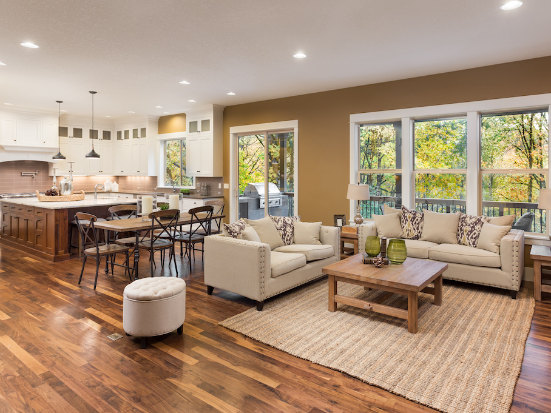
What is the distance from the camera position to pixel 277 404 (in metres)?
2.15

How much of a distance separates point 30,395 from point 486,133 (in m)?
5.63

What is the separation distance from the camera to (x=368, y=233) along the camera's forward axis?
514 cm

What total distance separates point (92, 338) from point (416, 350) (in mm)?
2531

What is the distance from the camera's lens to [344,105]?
6.16 meters

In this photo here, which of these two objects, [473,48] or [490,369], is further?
[473,48]

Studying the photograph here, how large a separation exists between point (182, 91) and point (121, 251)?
3.18m

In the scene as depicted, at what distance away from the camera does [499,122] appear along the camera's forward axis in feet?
16.4

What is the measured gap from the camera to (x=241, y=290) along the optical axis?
3.74m

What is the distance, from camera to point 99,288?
14.3 ft

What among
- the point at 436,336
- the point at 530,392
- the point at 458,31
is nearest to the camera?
the point at 530,392

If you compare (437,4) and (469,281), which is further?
(469,281)

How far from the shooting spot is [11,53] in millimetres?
4477

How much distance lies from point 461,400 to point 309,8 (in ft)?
10.3

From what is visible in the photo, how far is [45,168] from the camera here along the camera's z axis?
9.25 m

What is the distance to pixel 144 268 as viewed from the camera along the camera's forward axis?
17.4 feet

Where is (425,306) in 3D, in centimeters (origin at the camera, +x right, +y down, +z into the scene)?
(151, 100, 373)

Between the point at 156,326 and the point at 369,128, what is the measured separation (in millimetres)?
4602

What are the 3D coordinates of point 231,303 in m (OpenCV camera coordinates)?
(-0.45, 1.00, 3.86)

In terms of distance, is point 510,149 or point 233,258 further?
point 510,149

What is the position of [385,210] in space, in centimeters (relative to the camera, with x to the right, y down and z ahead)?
(159, 6, 537)

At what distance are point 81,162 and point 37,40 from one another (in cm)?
601

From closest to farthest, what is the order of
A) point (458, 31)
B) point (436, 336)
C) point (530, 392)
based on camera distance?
point (530, 392), point (436, 336), point (458, 31)
